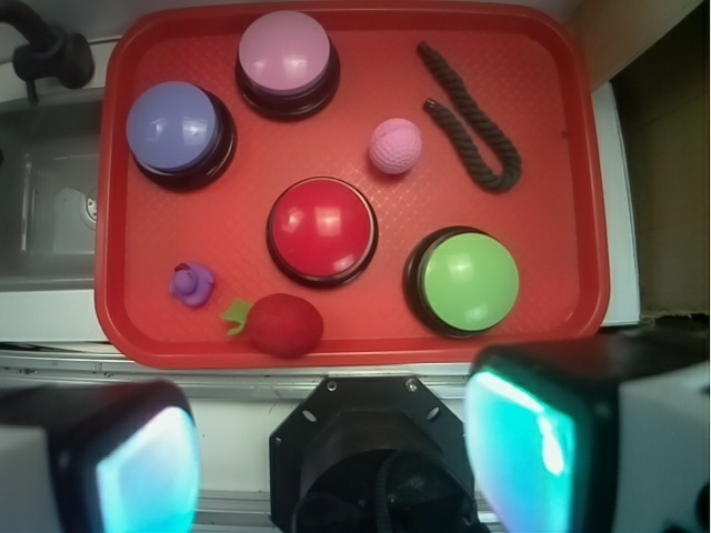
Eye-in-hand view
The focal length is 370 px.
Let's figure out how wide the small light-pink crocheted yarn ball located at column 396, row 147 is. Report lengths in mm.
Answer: Roughly 39mm.
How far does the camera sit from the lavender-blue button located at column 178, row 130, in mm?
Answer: 269mm or so.
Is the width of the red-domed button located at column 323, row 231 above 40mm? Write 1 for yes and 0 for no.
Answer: 1
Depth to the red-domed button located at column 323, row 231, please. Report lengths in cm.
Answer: The camera is 26.2cm from the red-domed button located at column 323, row 231.
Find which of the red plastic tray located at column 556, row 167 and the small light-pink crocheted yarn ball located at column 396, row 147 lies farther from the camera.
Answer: Looks like the red plastic tray.
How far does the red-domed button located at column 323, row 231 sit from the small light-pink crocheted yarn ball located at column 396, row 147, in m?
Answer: Roughly 0.080m in a straight line.
